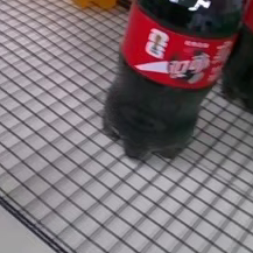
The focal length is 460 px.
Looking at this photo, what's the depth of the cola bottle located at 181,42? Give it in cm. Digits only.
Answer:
24
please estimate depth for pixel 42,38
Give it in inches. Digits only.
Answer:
15
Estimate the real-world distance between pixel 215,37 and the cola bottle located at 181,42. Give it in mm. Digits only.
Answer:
18
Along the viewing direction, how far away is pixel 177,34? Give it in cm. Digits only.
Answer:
24
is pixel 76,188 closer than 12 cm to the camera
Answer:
No.
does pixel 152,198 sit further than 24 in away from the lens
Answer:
No.
